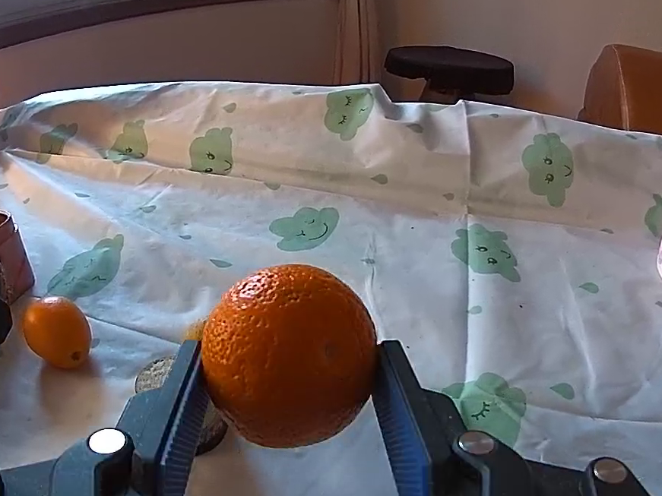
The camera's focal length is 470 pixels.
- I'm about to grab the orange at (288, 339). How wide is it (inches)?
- 1.6 in
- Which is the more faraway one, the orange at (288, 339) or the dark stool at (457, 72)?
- the dark stool
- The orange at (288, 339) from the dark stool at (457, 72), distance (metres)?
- 1.950 m
